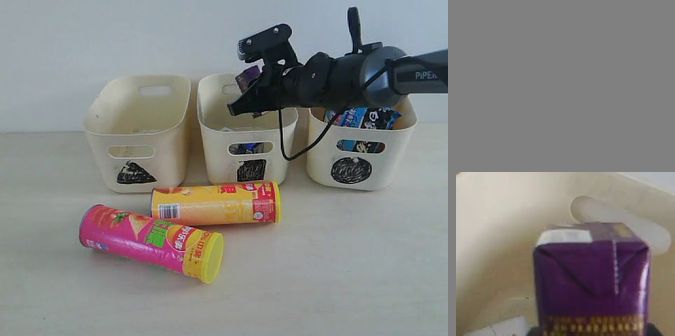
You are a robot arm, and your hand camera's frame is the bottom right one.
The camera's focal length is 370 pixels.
Checking: how far is the surface at <497, 225> from the purple carton seen at <591, 307> (cm)? Round it. Number only. -> 19
The purple carton seen at <591, 307> — depth (cm)? Round it. Number only. -> 8
how far away is the surface at <508, 191> from the camera in this shot
I need it in cm. Round it. Number only. -> 25
Estimate the depth separation of the surface at <596, 214> relative to the surface at <635, 272>. I need it in cm. Round it. Number only. -> 19
which one closer to camera, the surface at <527, 289> or the surface at <649, 225>? -> surface at <649, 225>
How far away does the surface at <536, 218> sit from the point where this was shot (cm)? Round it. Number only. -> 28
